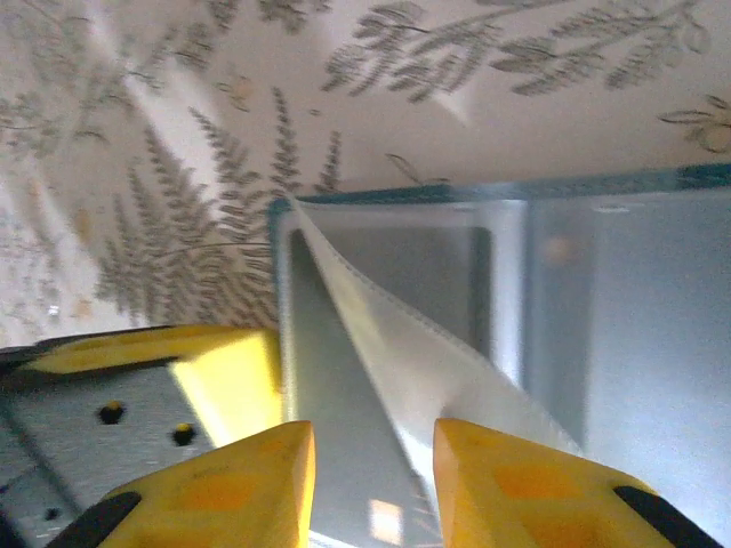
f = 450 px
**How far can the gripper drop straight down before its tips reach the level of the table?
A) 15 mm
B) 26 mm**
B) 26 mm

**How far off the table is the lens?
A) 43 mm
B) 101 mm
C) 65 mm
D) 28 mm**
B) 101 mm

